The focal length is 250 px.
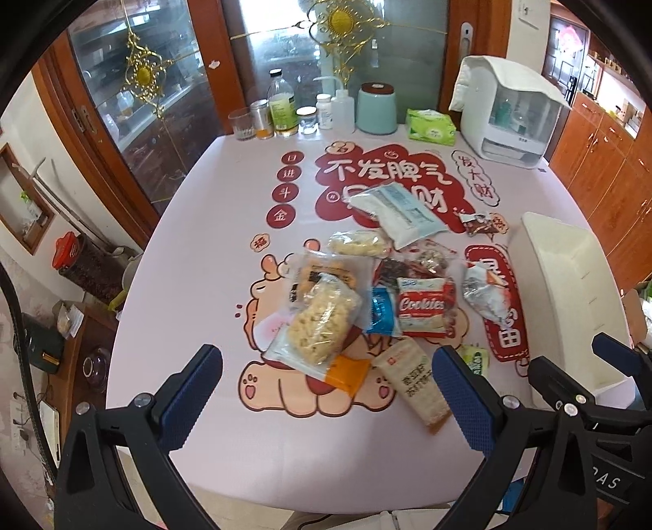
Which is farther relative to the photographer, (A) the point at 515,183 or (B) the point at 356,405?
(A) the point at 515,183

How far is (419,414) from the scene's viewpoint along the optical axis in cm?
25.0

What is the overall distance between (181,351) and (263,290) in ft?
0.53

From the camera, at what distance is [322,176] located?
0.49 meters

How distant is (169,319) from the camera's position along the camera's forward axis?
1.146ft

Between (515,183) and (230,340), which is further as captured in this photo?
(515,183)

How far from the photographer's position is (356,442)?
0.819ft

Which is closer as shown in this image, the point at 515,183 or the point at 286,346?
the point at 286,346

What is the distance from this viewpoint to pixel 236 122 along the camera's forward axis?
574 mm

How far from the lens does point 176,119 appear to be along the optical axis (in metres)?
0.74

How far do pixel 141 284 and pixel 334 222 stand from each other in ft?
1.27

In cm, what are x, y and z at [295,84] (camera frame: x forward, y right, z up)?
(52.9, -7.8, 51.9)

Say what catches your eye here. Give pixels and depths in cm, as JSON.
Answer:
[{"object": "orange packet", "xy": [349, 373], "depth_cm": 27.8}, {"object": "pink counter", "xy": [195, 252], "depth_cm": 41.6}, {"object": "light-blue flat pouch", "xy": [400, 212], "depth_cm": 37.3}, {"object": "blue packet", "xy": [380, 312], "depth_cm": 31.0}]

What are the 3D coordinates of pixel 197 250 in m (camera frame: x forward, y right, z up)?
(0.419, -0.235, 0.049)

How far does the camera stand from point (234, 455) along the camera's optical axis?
244 mm

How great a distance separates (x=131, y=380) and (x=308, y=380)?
0.30 m

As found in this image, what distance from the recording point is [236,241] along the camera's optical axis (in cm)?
42.0

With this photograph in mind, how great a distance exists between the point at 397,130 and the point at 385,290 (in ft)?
1.67
